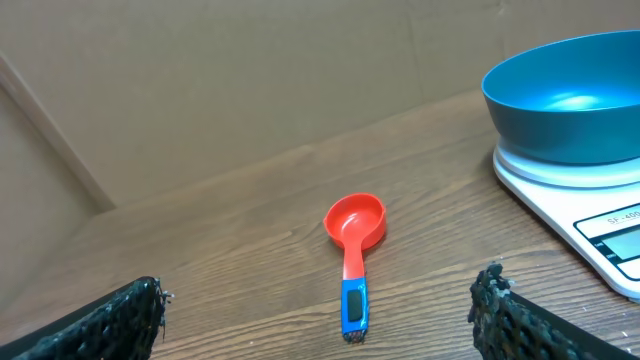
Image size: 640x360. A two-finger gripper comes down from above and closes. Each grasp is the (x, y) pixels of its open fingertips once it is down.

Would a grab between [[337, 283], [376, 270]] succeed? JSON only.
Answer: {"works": true}

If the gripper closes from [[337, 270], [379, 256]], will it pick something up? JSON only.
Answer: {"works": true}

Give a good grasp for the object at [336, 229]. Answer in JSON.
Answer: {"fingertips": [[336, 270], [381, 257]]}

